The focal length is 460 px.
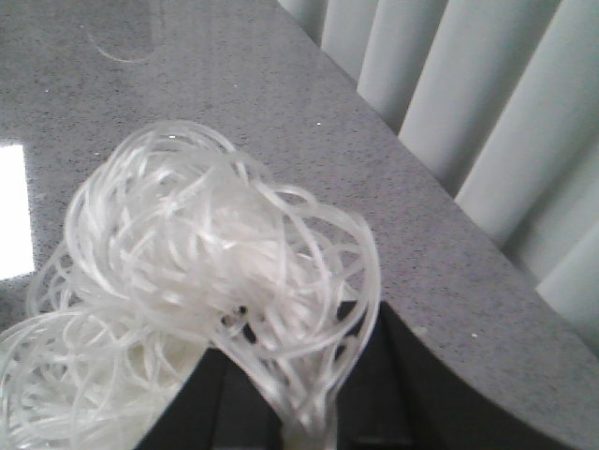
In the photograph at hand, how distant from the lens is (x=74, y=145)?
533mm

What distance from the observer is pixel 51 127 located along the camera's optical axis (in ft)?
1.79

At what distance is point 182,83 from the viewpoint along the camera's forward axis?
657 mm

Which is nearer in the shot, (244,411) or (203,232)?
(244,411)

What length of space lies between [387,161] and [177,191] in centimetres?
43.8

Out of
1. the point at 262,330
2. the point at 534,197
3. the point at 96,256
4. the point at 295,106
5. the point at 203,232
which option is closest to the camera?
the point at 262,330

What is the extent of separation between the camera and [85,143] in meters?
0.54

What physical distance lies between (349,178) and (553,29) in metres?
0.26

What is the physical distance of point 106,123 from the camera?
0.57m

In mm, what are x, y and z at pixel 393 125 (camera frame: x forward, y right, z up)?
(705, 148, 136)

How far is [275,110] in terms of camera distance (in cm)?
64.9

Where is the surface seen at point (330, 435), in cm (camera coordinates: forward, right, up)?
(8.7, 0.6, -4.1)

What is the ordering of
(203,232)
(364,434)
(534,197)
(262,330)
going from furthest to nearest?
(534,197) → (203,232) → (262,330) → (364,434)

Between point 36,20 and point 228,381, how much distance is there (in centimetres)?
80.6

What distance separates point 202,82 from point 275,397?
0.64m

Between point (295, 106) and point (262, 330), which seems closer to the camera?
point (262, 330)

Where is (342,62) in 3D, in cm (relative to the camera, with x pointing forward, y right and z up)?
(78.5, 7.7, 25.7)

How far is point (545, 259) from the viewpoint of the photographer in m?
0.50

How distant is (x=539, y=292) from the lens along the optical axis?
49.3 cm

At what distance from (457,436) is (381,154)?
570 mm

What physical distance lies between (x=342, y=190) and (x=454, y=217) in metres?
0.14

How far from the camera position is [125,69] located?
25.86 inches

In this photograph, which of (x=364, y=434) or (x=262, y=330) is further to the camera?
(x=262, y=330)
